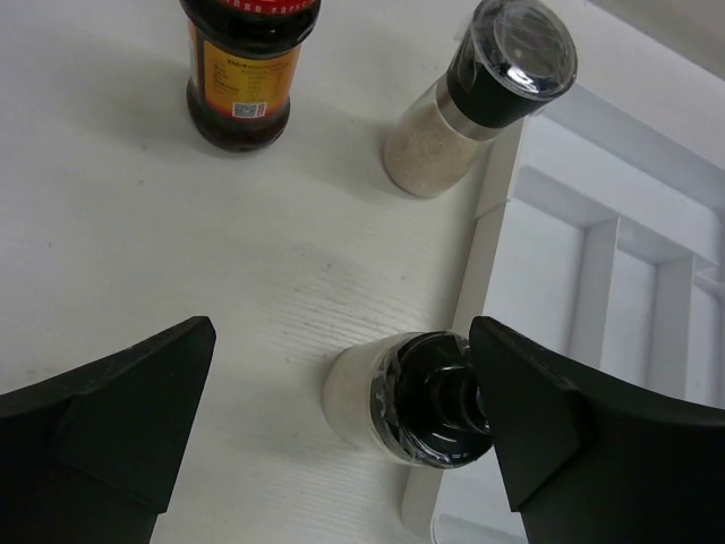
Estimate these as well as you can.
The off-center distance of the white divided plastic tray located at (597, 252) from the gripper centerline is 8 in right.
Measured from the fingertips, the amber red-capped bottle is 5 in away.
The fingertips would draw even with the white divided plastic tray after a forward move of 6 in.
